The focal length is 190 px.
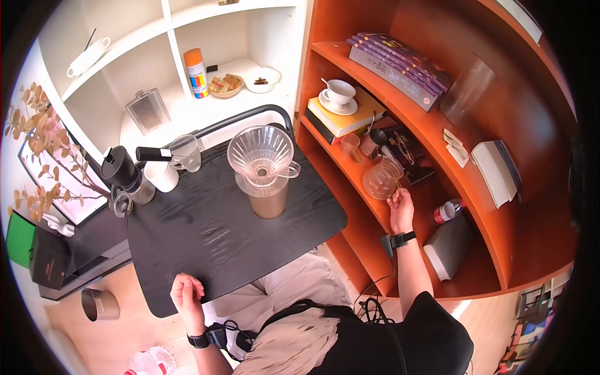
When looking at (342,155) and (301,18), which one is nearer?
(301,18)

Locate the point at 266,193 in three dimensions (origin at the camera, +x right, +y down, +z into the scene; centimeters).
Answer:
(-4.7, 2.0, 34.8)

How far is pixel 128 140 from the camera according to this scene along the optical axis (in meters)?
0.504

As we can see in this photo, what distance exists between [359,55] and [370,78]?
0.255ft

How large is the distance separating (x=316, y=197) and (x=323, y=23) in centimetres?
50.2

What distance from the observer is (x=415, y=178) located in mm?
565

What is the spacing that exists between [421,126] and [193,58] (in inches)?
27.35

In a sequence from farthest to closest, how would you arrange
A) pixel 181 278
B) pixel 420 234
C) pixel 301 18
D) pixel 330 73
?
pixel 330 73, pixel 420 234, pixel 301 18, pixel 181 278

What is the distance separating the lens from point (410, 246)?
40.8 cm

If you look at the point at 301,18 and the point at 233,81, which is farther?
the point at 233,81

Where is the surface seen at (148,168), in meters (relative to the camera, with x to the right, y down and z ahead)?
(-0.377, -0.037, 0.400)

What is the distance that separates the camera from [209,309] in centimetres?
43.4

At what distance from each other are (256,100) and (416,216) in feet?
2.273

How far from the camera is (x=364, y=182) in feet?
1.908

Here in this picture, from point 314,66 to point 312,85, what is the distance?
0.074 meters

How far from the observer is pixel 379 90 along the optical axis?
1.214 ft

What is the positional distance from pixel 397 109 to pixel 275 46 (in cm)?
50.5

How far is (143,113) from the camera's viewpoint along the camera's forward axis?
451mm

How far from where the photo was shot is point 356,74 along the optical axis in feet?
1.301

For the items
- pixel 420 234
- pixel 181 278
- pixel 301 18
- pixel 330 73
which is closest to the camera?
pixel 181 278

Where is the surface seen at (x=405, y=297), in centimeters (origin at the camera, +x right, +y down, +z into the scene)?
(27.8, 28.0, 34.7)

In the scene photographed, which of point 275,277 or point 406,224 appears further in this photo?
point 275,277

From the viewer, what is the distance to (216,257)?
400mm
